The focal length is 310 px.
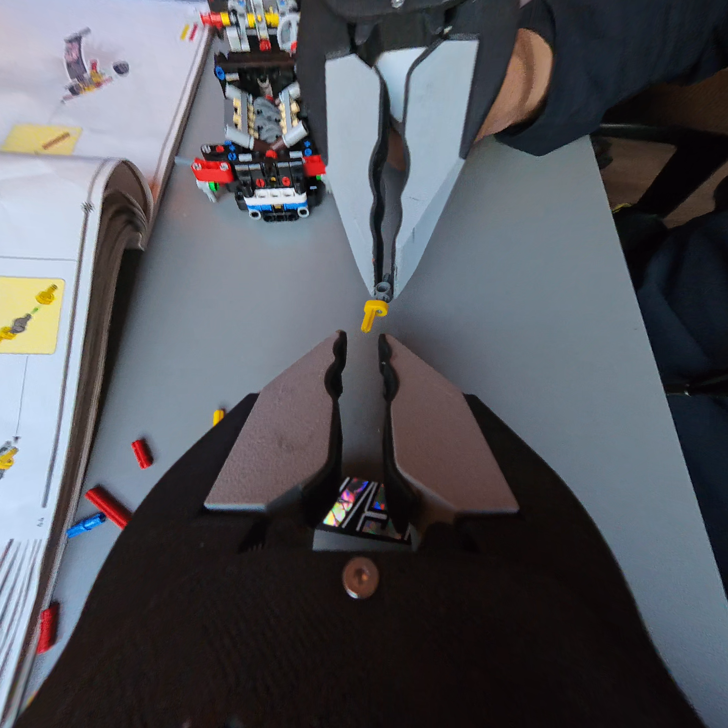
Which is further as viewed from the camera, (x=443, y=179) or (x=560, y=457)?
(x=560, y=457)

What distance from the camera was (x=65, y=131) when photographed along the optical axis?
222 millimetres

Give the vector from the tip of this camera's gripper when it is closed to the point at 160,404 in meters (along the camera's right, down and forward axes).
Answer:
(-0.112, 0.037, 0.016)

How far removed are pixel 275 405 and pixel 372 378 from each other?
93mm

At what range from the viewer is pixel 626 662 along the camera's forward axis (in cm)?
4.4

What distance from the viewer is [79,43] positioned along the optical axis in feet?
0.843

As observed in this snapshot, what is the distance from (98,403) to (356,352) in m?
0.142

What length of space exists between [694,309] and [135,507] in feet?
1.151

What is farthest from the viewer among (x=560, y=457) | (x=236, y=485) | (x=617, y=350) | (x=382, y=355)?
(x=617, y=350)

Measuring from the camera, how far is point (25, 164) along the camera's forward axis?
163 millimetres

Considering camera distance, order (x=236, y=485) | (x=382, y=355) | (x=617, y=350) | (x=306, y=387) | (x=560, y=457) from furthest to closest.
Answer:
(x=617, y=350) → (x=560, y=457) → (x=382, y=355) → (x=306, y=387) → (x=236, y=485)

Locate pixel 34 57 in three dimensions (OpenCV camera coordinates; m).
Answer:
(-0.269, -0.250, 0.249)

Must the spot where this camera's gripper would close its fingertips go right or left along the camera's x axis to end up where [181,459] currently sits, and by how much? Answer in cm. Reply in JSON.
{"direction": "left", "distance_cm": 4.4}

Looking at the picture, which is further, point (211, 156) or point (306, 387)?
point (211, 156)

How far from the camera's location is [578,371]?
184 mm

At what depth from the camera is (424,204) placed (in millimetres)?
134

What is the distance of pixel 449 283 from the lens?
0.201 m

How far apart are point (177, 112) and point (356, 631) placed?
13.08 inches

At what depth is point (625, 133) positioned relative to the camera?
30.6cm

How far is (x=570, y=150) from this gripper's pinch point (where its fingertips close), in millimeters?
246

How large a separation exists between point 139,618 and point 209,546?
1.3 cm

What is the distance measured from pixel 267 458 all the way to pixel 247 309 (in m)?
0.137

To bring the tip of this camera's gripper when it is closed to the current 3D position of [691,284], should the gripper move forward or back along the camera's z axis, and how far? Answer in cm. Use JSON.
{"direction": "forward", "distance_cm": 5.4}

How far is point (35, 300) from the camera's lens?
0.152m

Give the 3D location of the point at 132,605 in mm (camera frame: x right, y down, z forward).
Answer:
(-38, 39, 50)

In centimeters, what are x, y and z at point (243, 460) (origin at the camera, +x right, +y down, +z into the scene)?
(-2.9, 2.3, 7.4)

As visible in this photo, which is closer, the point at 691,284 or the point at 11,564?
the point at 11,564
